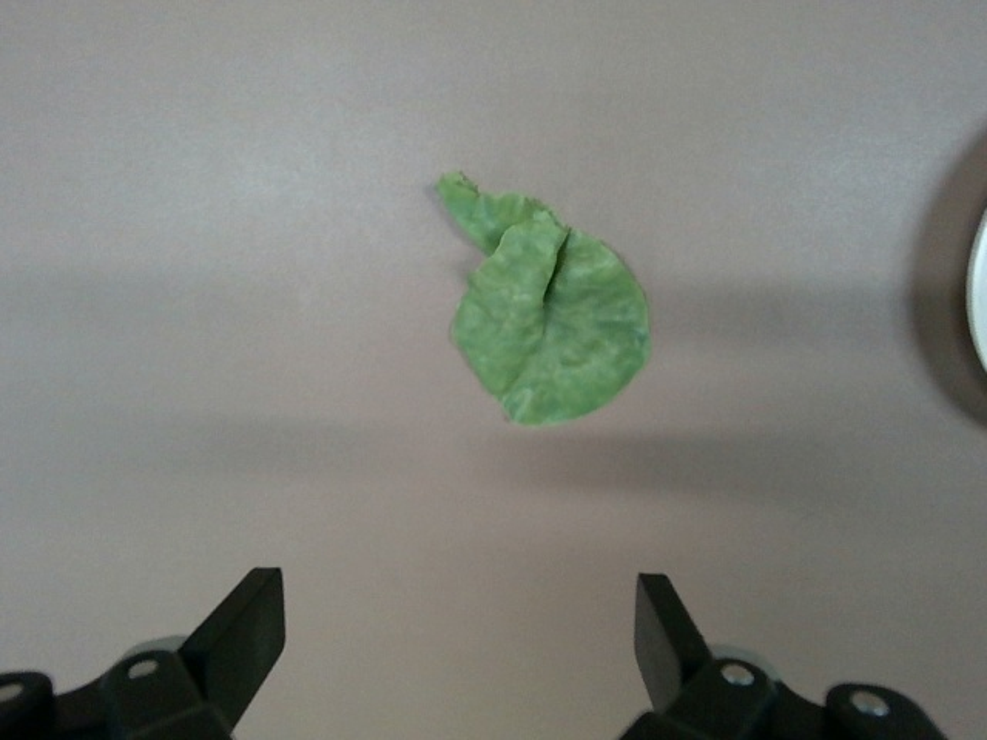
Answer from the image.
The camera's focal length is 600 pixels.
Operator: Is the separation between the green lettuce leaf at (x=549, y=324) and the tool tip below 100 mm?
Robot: no
